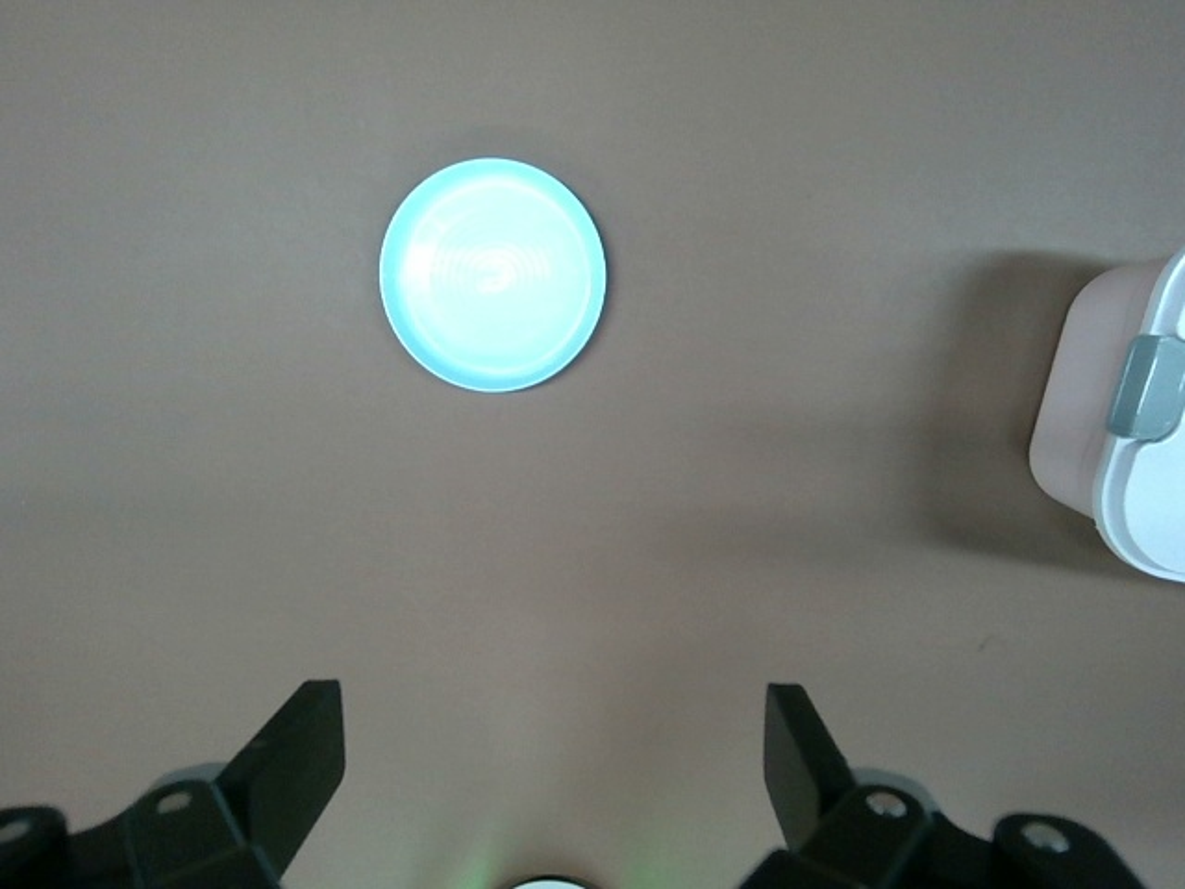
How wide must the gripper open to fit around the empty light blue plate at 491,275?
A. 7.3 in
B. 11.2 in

A

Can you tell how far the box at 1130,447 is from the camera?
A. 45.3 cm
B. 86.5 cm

A

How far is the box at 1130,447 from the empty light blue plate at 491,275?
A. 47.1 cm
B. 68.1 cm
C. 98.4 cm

A

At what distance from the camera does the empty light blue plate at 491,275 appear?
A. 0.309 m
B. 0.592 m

B

